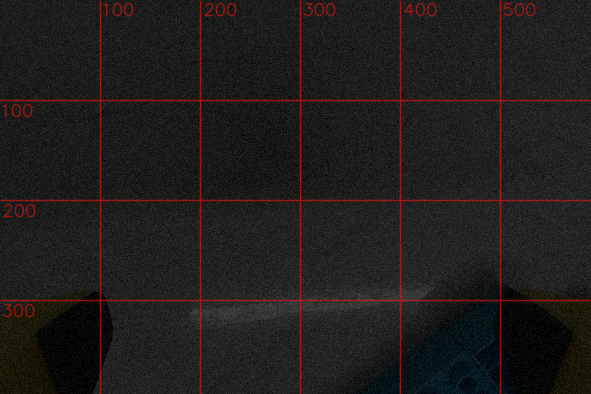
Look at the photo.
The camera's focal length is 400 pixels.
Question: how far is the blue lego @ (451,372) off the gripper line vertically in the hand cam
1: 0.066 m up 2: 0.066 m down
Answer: 2

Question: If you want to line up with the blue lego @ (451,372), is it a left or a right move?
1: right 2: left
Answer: 1

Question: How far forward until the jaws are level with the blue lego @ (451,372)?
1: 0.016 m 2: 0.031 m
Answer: 2

